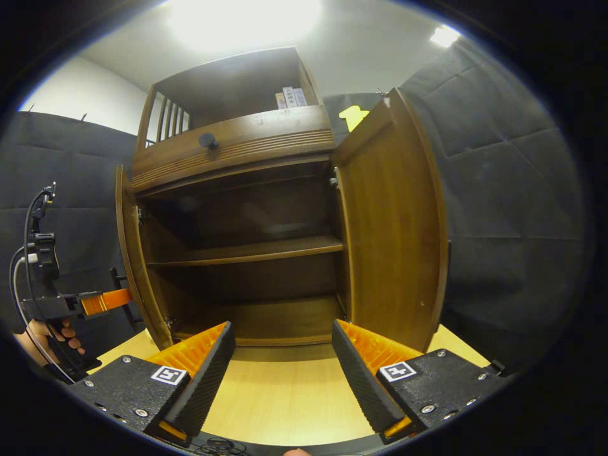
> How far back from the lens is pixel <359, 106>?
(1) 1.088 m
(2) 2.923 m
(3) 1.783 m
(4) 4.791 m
(1) 1.088 m
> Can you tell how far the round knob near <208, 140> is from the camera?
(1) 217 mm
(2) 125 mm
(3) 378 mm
(3) 378 mm
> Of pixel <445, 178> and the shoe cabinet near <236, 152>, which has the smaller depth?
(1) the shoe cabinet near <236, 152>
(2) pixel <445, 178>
(1) the shoe cabinet near <236, 152>
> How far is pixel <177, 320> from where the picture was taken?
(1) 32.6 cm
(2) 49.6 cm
(2) 49.6 cm
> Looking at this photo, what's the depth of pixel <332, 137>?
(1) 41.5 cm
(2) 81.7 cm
(1) 41.5 cm
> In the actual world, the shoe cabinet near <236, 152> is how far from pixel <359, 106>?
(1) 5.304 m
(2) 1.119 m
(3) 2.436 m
(2) 1.119 m
